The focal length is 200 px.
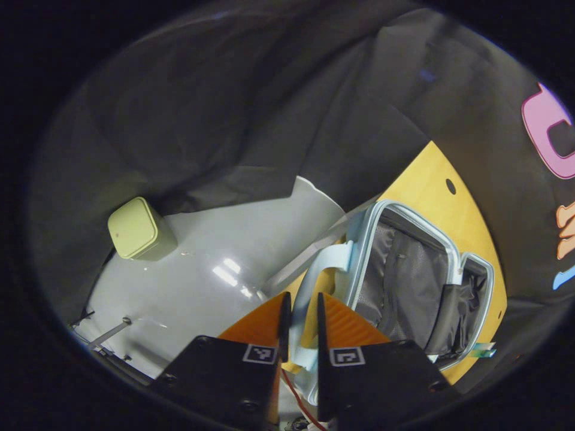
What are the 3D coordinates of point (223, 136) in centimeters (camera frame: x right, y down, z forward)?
(-17.9, -24.3, 46.3)

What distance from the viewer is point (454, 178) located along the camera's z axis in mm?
424

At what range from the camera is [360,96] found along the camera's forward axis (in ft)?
1.616

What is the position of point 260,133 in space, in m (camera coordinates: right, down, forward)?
(-0.098, -0.315, 0.596)

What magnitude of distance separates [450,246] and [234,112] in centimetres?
54.9

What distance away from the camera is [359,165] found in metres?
0.759

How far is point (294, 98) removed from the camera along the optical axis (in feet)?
1.582

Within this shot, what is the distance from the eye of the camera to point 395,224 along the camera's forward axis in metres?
0.219

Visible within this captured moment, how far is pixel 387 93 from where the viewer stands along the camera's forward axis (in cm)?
43.0

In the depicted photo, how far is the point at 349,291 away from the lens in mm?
153

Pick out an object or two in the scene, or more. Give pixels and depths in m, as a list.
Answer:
- open pale-blue hard-shell suitcase (406, 269): 0.211 m

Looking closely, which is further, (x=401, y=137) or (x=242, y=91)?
(x=401, y=137)

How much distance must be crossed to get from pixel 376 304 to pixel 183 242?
825 millimetres

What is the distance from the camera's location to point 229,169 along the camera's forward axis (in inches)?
28.04

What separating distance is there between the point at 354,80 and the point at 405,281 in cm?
64.4

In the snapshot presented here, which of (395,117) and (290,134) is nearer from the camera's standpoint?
(395,117)

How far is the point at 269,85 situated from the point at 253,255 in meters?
0.748

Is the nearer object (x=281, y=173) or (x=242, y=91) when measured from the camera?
(x=242, y=91)
